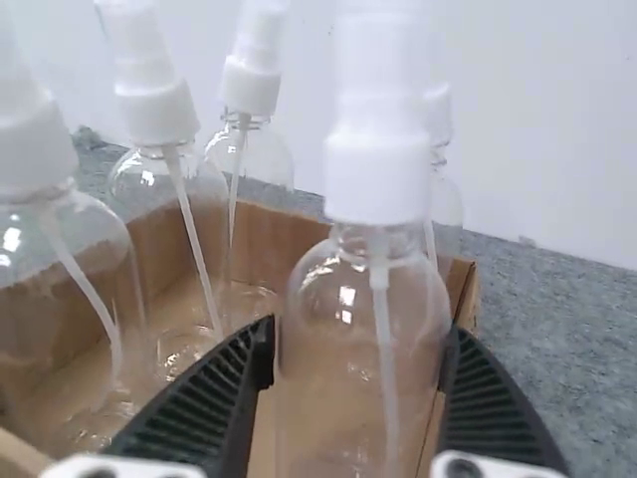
Q1. Range to the bottle located at [363, 330]?
A1. It's 4 inches away.

Q2. closest to cam between point [270, 116] and point [163, 278]?
A2. I'd say point [270, 116].

Q3. What's the depth to point [192, 168]?
A3. Estimated at 7 inches.

Q4. Is point [194, 316] in front of point [209, 223], as seen from the camera? Answer yes or no.
A4. No

